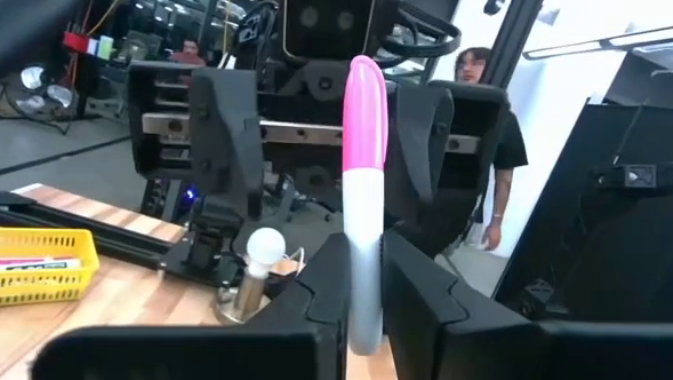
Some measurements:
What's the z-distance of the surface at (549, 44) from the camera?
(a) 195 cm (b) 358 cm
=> (b)
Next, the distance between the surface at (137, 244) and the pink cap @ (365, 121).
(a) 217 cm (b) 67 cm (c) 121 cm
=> (b)
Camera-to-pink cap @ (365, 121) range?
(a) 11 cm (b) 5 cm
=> (a)
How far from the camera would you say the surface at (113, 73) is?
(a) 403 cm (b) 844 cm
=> (a)
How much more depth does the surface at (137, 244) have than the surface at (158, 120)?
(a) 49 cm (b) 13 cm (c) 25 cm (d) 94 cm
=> (a)
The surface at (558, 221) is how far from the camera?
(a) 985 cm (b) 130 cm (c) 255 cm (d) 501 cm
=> (c)
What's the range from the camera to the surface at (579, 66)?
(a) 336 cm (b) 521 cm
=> (a)
